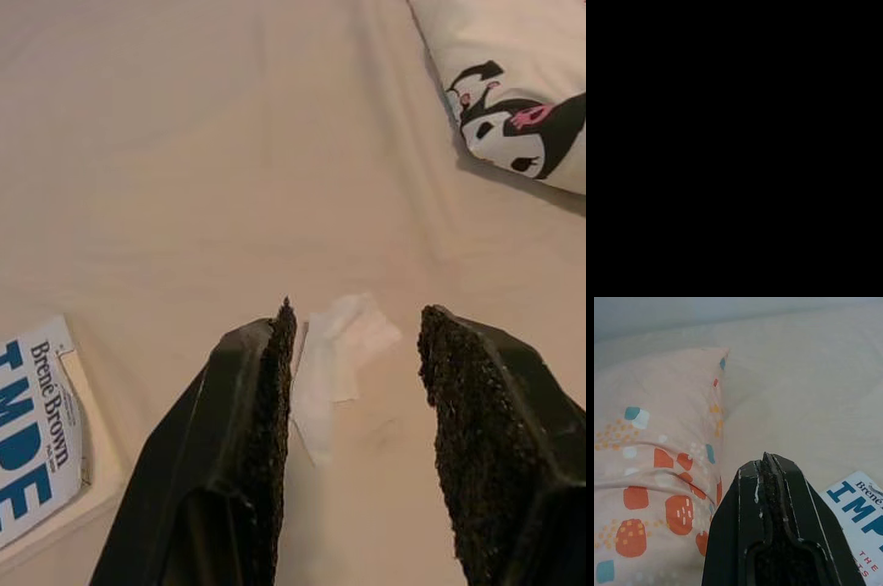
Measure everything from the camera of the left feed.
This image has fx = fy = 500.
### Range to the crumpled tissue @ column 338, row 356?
0.333 m.

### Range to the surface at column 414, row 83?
0.475 m.

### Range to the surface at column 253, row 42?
0.531 m.

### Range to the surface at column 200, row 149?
0.453 m.

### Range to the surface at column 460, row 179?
0.411 m.

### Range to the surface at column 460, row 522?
0.081 m.

